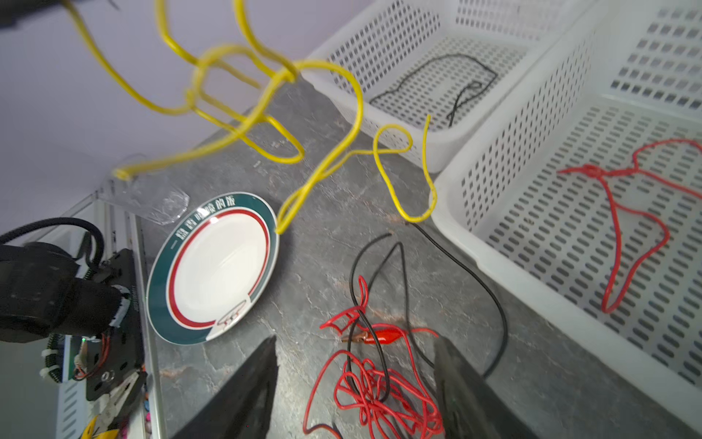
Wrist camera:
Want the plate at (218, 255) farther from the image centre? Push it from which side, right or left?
Right
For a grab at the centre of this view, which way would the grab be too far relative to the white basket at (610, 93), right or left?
Left
